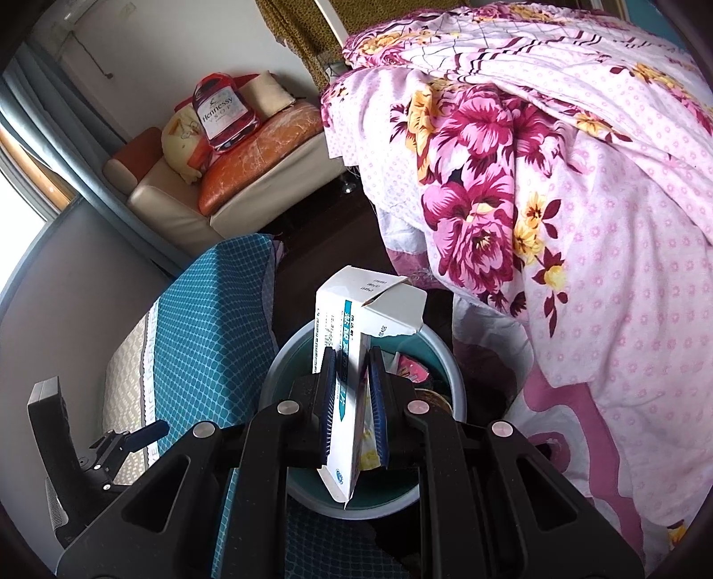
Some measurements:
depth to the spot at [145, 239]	90.2 cm
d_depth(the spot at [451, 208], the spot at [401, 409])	15.2 cm
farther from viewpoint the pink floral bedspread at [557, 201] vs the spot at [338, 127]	the spot at [338, 127]
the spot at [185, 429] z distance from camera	26.6 cm
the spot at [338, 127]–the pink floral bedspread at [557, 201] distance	45.5 cm
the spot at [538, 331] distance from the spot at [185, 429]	38.8 cm
